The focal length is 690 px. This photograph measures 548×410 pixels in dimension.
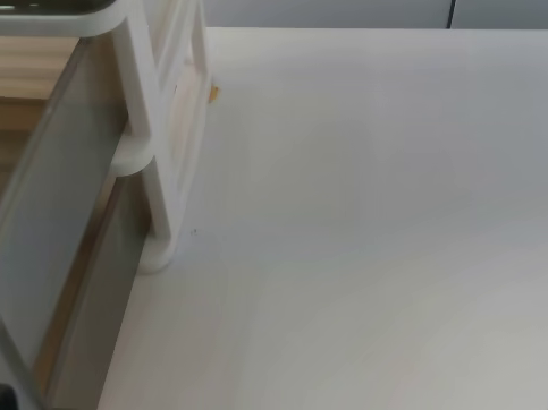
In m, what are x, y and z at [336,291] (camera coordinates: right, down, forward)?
(0.040, 0.056, 0.441)

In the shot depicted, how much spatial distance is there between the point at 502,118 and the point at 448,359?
0.736ft

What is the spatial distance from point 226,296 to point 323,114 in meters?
0.186

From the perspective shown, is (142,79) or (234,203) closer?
(142,79)

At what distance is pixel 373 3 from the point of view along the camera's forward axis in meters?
0.728

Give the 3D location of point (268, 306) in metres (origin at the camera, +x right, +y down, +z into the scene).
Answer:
(-0.004, 0.064, 0.433)

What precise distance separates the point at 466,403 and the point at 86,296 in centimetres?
21.9

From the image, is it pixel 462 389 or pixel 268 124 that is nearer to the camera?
pixel 462 389

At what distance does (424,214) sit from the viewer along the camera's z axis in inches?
19.07

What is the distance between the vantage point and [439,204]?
491 mm

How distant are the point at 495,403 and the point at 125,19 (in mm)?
288

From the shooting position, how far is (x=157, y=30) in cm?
42.9

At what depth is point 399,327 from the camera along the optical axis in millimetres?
424

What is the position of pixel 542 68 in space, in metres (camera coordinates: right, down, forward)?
(0.224, -0.114, 0.591)

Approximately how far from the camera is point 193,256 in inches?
18.02

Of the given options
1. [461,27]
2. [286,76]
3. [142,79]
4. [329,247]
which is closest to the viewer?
[142,79]

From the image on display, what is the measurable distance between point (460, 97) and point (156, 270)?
0.937 feet

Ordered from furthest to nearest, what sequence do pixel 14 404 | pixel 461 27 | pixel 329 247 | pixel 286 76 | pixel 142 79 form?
pixel 461 27 → pixel 286 76 → pixel 329 247 → pixel 142 79 → pixel 14 404

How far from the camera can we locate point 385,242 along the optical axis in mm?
468

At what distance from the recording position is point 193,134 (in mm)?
514

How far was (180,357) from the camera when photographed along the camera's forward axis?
409 mm

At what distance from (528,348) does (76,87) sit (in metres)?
0.296
